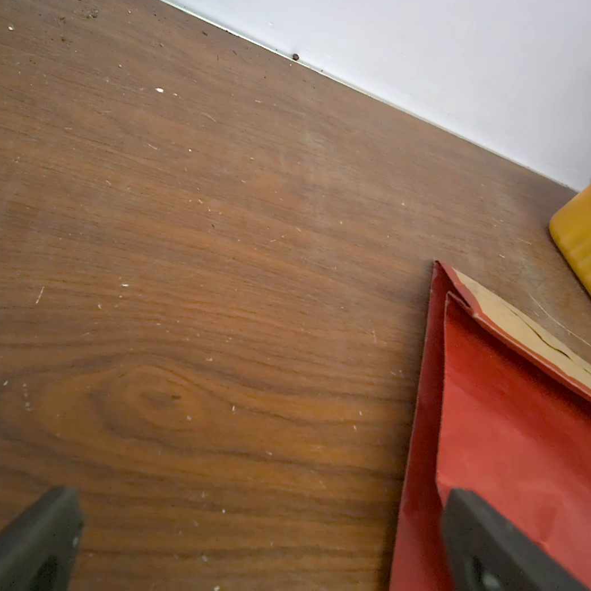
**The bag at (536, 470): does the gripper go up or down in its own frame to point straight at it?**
To aim directly at the bag at (536, 470), the end effector must shift, in its own frame, down.

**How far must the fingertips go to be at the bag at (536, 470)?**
From the end effector fingertips to the bag at (536, 470) it is 22.7 cm.

